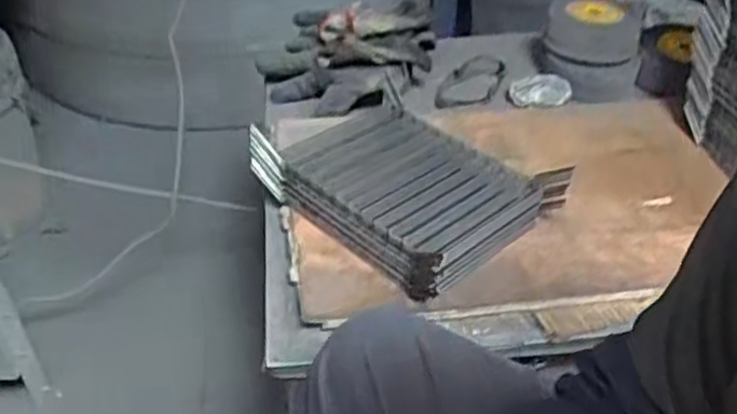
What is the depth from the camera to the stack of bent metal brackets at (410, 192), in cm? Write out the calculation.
Edges: (249, 129), (533, 225)
Actual span across the view: about 33.9 cm
Apparent span = sqrt((533 - 249)^2 + (225 - 129)^2) = 300 px
Focal length: about 750 px
Distance = focal length * actual span / apparent span = 750 * 33.9 / 300 = 84.8 cm
